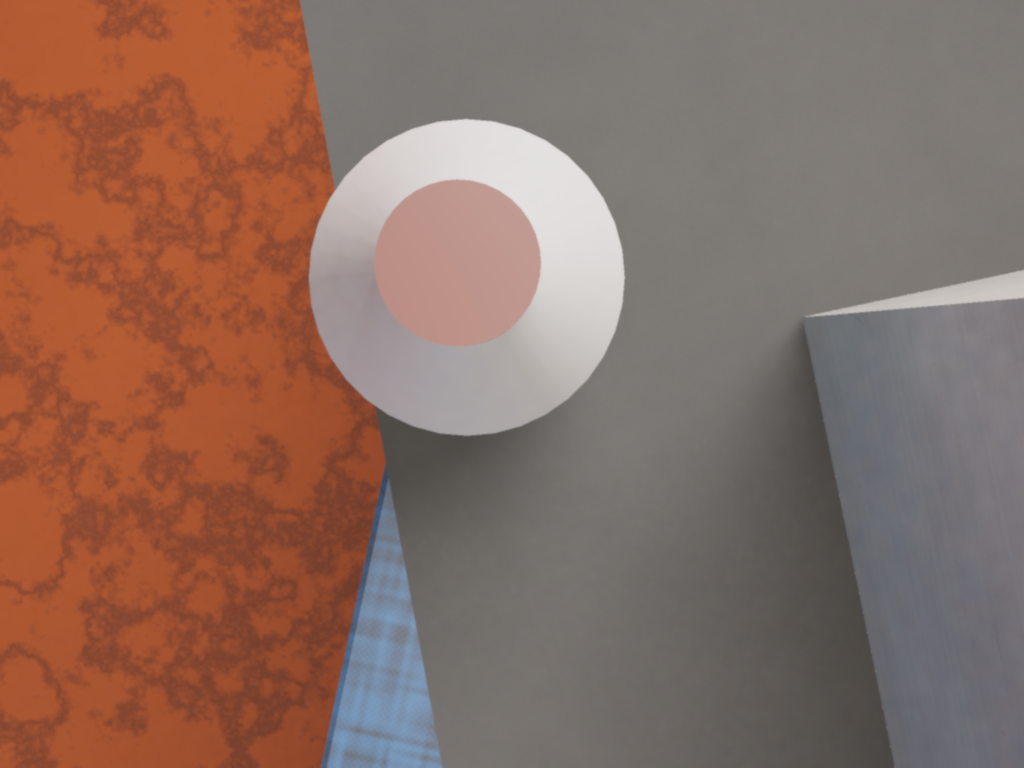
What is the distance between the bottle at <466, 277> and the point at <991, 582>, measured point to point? roughly 0.142 metres
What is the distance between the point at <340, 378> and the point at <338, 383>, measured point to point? roughly 0.005 metres
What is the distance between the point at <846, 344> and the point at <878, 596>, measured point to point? roughly 0.081 metres
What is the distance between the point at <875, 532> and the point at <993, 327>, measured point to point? roughly 0.142 metres
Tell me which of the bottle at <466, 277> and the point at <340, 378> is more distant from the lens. the point at <340, 378>
